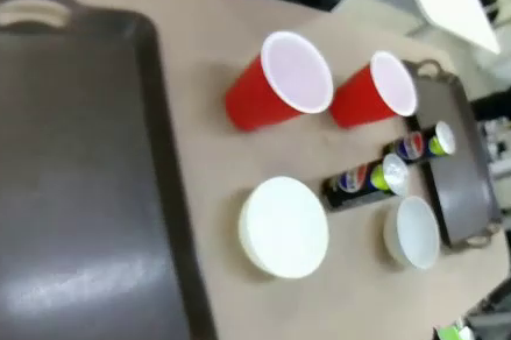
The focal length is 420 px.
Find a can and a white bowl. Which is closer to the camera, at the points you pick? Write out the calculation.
Can: at (374, 181), depth ≈ 50.8 cm
White bowl: at (410, 232), depth ≈ 63.8 cm
Comparison: 50.8 < 63.8
Closer: can
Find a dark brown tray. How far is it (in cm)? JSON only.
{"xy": [65, 285], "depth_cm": 33.0}
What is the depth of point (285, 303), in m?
0.494
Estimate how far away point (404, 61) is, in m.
0.798
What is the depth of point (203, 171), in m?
0.464
